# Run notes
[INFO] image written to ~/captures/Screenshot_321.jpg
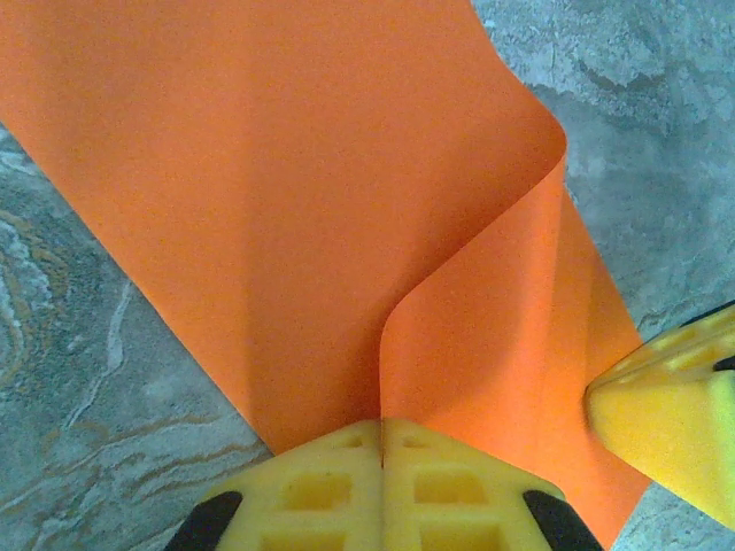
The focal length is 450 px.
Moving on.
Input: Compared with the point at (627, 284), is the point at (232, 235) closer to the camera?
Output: yes
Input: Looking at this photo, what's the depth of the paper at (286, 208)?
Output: 8.8 cm
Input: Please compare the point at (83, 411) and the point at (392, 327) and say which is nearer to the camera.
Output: the point at (83, 411)
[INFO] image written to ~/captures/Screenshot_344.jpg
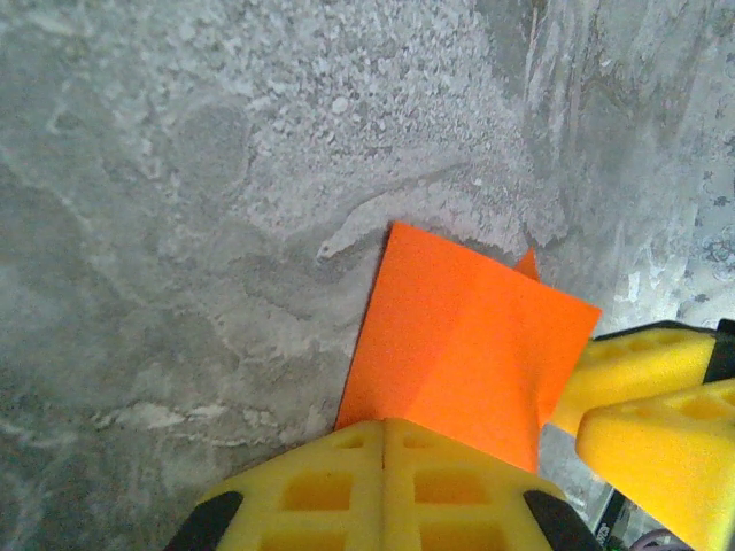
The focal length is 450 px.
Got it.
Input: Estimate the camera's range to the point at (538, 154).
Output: 13.2 cm
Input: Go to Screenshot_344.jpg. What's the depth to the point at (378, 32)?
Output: 7.5 cm
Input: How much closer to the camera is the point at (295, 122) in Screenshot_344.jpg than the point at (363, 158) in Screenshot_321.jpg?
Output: 2.9 cm
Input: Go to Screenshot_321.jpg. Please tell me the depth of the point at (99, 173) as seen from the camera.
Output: 7.4 cm
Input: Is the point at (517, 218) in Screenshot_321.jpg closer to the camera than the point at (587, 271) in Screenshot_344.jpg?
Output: yes
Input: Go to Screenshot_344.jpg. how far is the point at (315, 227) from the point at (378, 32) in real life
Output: 3.5 cm
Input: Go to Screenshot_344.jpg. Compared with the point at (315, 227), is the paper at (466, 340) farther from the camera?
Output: yes
